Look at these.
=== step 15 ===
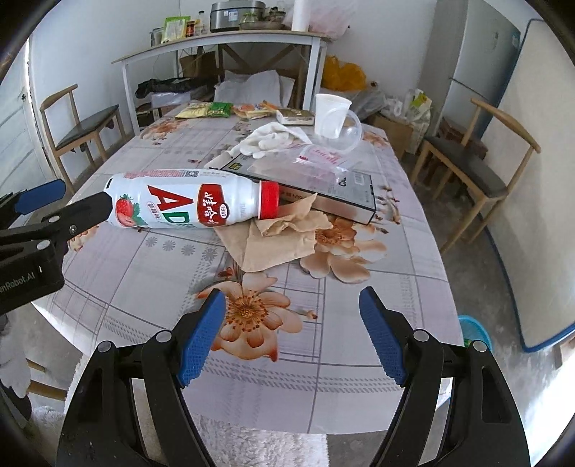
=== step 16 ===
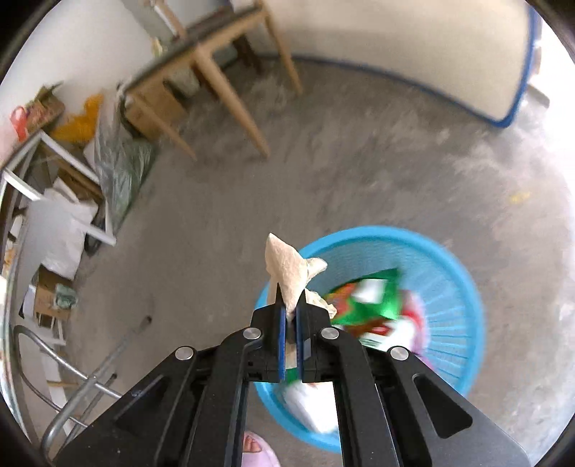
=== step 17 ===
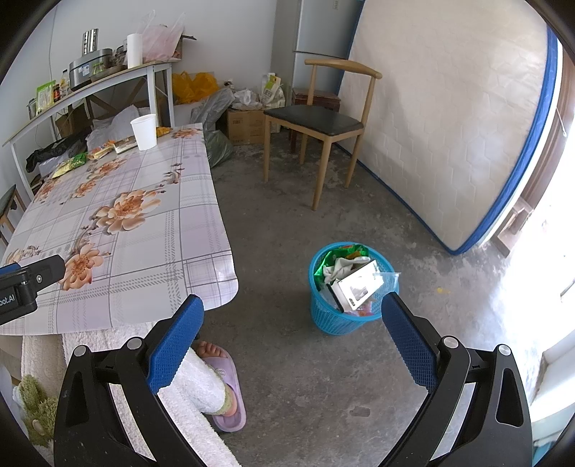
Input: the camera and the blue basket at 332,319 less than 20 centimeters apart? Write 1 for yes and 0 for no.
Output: 0
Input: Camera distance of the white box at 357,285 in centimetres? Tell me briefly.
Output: Depth: 54 centimeters.
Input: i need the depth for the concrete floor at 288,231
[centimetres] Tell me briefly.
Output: Looks like 96 centimeters.
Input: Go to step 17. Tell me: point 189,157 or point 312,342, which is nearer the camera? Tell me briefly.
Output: Going with point 189,157.
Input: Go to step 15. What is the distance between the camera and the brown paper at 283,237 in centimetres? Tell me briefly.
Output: It's 20 centimeters away.
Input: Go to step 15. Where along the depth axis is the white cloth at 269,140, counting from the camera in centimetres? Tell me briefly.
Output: The white cloth at 269,140 sits about 30 centimeters away.
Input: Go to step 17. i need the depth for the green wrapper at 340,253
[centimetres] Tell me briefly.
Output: Roughly 64 centimeters from the viewpoint.
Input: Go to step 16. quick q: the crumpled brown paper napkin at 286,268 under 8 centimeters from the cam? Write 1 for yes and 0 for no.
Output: 0
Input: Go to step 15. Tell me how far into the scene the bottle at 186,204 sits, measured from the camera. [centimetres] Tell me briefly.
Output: I'd estimate 19 centimeters.
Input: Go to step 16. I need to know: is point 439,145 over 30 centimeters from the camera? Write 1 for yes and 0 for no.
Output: 1
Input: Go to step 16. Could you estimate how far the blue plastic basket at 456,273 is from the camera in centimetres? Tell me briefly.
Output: Somewhere near 18 centimeters.
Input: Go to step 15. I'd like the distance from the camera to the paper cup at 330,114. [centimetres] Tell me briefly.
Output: Approximately 38 centimeters.
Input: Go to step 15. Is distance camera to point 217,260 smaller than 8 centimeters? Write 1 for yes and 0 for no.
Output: 0
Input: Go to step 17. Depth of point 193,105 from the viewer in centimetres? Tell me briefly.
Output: The camera is 138 centimeters from point 193,105.
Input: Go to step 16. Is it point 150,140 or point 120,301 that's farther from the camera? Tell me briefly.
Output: Point 150,140 is further away.
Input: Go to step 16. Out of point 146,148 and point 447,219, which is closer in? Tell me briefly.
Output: Pretty sure it's point 447,219.
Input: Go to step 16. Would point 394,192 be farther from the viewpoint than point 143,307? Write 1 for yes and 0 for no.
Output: 0
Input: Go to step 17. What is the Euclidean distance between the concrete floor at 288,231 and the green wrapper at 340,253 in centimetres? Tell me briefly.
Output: ~37 centimeters
